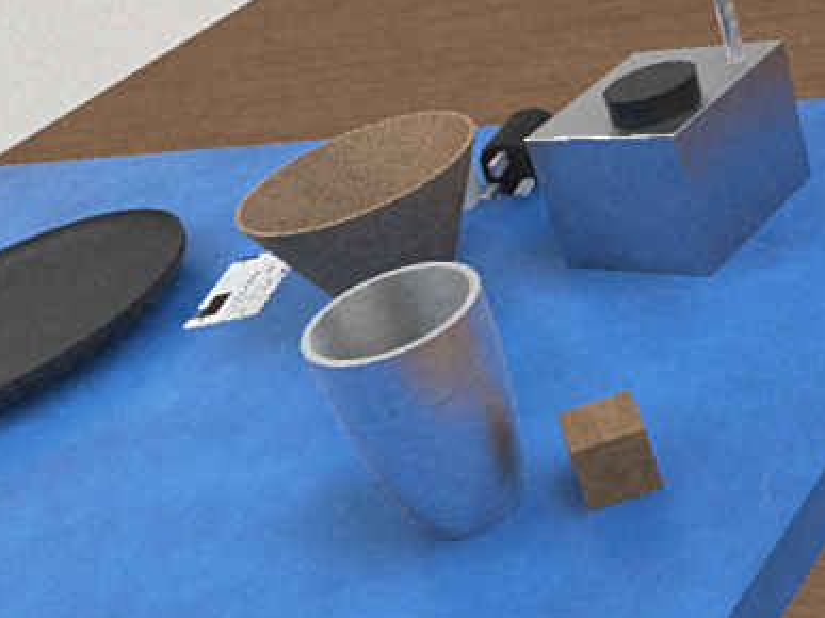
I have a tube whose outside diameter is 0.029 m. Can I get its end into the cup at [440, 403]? yes
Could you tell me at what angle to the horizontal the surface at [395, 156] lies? approximately 63 degrees
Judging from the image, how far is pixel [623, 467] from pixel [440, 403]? approximately 0.074 m
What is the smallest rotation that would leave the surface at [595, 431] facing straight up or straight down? approximately 2 degrees
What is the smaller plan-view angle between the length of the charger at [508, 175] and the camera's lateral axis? approximately 64 degrees
